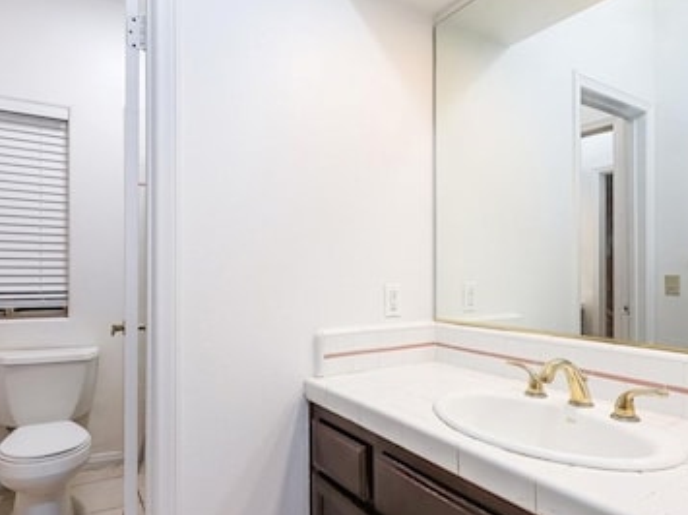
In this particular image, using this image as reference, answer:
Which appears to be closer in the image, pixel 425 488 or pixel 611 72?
pixel 425 488

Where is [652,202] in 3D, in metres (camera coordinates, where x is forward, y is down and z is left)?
(1.32, -0.15, -0.83)

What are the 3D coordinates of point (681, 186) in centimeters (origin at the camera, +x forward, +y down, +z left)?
(126, -18, -86)

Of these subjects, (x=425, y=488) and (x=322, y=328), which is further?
(x=322, y=328)

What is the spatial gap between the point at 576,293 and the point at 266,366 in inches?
38.0

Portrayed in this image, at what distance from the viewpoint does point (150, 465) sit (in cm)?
116

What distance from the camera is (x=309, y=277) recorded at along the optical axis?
141cm

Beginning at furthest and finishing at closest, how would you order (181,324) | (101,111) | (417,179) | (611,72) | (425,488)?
1. (101,111)
2. (417,179)
3. (611,72)
4. (181,324)
5. (425,488)

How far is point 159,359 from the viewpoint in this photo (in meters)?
1.15

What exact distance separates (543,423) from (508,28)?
1313 mm

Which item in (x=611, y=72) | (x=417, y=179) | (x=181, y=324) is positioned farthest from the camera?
(x=417, y=179)

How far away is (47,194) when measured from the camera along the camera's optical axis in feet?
7.73

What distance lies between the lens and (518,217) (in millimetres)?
1678

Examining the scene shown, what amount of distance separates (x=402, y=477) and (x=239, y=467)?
20.0 inches

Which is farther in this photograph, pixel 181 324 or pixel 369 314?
pixel 369 314

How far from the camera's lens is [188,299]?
3.93ft

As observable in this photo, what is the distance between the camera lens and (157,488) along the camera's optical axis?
114 centimetres

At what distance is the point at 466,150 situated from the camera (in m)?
1.74

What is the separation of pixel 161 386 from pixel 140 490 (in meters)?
0.35

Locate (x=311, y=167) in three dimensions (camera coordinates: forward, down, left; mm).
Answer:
(1421, -278, 113)

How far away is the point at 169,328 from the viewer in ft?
3.79

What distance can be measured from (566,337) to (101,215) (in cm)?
236

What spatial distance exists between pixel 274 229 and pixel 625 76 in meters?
1.09
